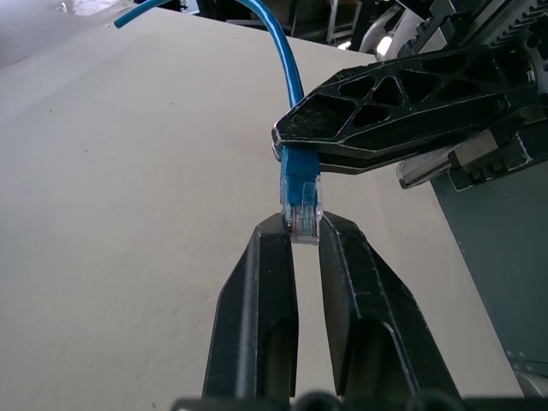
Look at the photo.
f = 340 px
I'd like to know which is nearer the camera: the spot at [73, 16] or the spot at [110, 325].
Looking at the spot at [73, 16] and the spot at [110, 325], the camera sits closer to the spot at [110, 325].
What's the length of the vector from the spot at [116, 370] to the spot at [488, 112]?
The direct distance between the spot at [116, 370] and the spot at [488, 112] works out to 168 mm.
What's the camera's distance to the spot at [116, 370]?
The photo places the spot at [116, 370] at a depth of 141 mm.
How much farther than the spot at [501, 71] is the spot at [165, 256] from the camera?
The distance from the camera to the spot at [165, 256] exceeds that to the spot at [501, 71] by 87 mm.
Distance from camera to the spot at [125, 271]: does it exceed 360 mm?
no
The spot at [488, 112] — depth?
The camera sees the spot at [488, 112] at a depth of 100 mm.
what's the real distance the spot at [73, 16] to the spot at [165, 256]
The distance from the spot at [73, 16] to the spot at [165, 256] is 416 mm.
